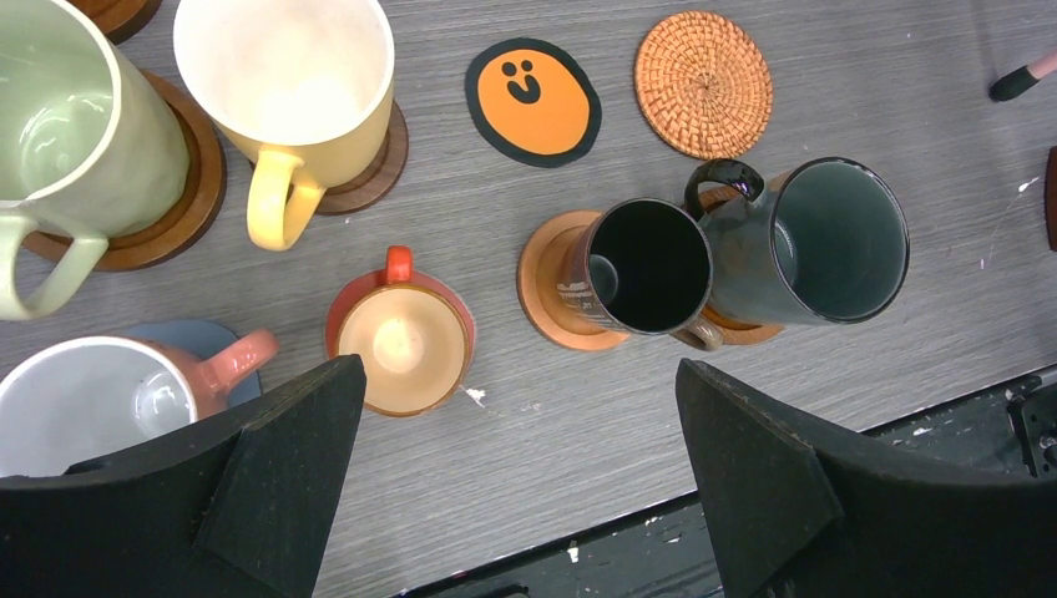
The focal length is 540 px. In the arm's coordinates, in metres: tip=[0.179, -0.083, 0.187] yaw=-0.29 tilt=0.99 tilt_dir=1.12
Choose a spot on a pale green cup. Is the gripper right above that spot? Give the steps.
Pale green cup: pixel (71, 186)
Going straight down, the gripper lands at: (461, 359)
Error right in the image ≈ -0.151 m
Error up in the image ≈ 0.066 m
Image right, in the arm's axes = (cos(yaw), sin(yaw)) = (cos(-0.29), sin(-0.29)) = (0.958, -0.286)
Image up, in the arm's axes = (-sin(yaw), cos(yaw)) = (0.286, 0.958)
Move = error right × image right + error up × image up = -0.151 × (0.958, -0.286) + 0.066 × (0.286, 0.958) = (-0.126, 0.106) m
New position = tip + move = (0.179, -0.083) + (-0.126, 0.106) = (0.053, 0.023) m
Length of the move = √((-0.126)² + 0.106²) = 0.165 m
Lined up (within 0.02 m)? 0.165 ≥ 0.02, so no
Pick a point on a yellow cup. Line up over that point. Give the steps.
Yellow cup: pixel (284, 61)
Going straight down, the gripper lands at: (461, 359)
Error right in the image ≈ -0.086 m
Error up in the image ≈ 0.142 m
Image right, in the arm's axes = (cos(yaw), sin(yaw)) = (cos(-0.29), sin(-0.29)) = (0.958, -0.286)
Image up, in the arm's axes = (-sin(yaw), cos(yaw)) = (0.286, 0.958)
Move = error right × image right + error up × image up = -0.086 × (0.958, -0.286) + 0.142 × (0.286, 0.958) = (-0.042, 0.161) m
New position = tip + move = (0.179, -0.083) + (-0.042, 0.161) = (0.137, 0.078) m
Length of the move = √((-0.042)² + 0.161²) = 0.166 m
Lined up before the move (within 0.02 m)? 0.166 ≥ 0.02, so no
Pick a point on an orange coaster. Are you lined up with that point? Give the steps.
Orange coaster: pixel (560, 324)
Going straight down, the gripper lands at: (461, 359)
Error right in the image ≈ 0.067 m
Error up in the image ≈ 0.020 m
Image right, in the arm's axes = (cos(yaw), sin(yaw)) = (cos(-0.29), sin(-0.29)) = (0.958, -0.286)
Image up, in the arm's axes = (-sin(yaw), cos(yaw)) = (0.286, 0.958)
Move = error right × image right + error up × image up = 0.067 × (0.958, -0.286) + 0.020 × (0.286, 0.958) = (0.070, 0.000) m
New position = tip + move = (0.179, -0.083) + (0.070, 0.000) = (0.249, -0.083) m
Length of the move = √(0.070² + 0.000²) = 0.070 m
Lined up (within 0.02 m)? 0.070 ≥ 0.02, so no
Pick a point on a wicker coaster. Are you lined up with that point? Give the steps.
Wicker coaster: pixel (702, 75)
Going straight down, the gripper lands at: (461, 359)
Error right in the image ≈ 0.173 m
Error up in the image ≈ 0.196 m
Image right, in the arm's axes = (cos(yaw), sin(yaw)) = (cos(-0.29), sin(-0.29)) = (0.958, -0.286)
Image up, in the arm's axes = (-sin(yaw), cos(yaw)) = (0.286, 0.958)
Move = error right × image right + error up × image up = 0.173 × (0.958, -0.286) + 0.196 × (0.286, 0.958) = (0.222, 0.138) m
New position = tip + move = (0.179, -0.083) + (0.222, 0.138) = (0.401, 0.055) m
Length of the move = √(0.222² + 0.138²) = 0.261 m
Lined up (within 0.02 m)? 0.261 ≥ 0.02, so no
